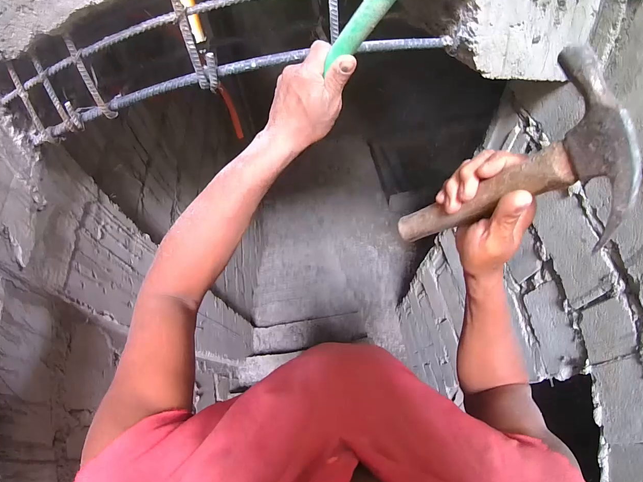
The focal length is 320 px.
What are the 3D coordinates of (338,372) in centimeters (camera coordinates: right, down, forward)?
(2.1, 16.0, 35.7)

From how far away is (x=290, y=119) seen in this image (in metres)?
0.328

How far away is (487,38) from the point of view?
1.125 feet

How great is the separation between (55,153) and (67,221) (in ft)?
0.459

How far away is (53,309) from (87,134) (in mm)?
439

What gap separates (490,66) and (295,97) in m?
0.327

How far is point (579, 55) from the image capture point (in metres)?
0.115

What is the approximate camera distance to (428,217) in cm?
34.0

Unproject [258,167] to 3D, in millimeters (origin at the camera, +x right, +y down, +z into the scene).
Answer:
(-70, -81, 339)

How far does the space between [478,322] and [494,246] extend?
131mm

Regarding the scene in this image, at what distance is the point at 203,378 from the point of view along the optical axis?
1.129m

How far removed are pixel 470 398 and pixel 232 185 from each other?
43.6cm

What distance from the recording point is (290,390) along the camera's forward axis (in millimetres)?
311

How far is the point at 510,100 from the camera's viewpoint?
2.186ft

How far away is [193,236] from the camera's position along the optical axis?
33.0 centimetres

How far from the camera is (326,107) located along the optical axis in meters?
0.324

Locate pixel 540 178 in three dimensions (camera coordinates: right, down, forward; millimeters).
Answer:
(158, -41, 183)
